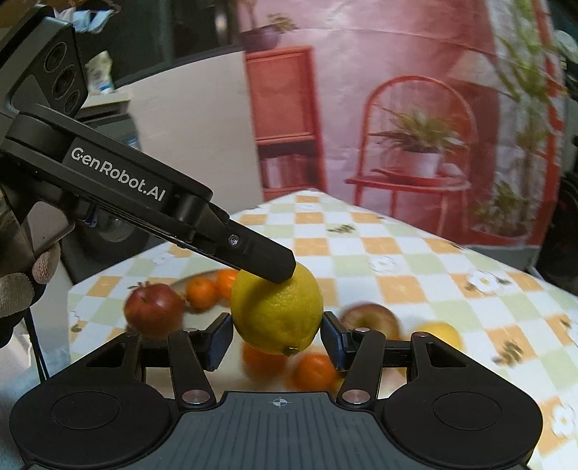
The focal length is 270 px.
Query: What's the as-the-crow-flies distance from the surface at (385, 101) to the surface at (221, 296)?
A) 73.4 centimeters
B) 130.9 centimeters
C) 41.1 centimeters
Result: A)
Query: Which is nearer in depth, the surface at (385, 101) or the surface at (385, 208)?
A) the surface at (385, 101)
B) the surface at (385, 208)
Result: A)
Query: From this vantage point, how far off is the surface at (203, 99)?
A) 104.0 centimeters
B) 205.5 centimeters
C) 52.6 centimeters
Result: A)
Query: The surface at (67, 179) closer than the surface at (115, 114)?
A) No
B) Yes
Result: B)
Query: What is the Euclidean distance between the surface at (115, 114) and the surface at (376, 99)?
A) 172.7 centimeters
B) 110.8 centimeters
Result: B)
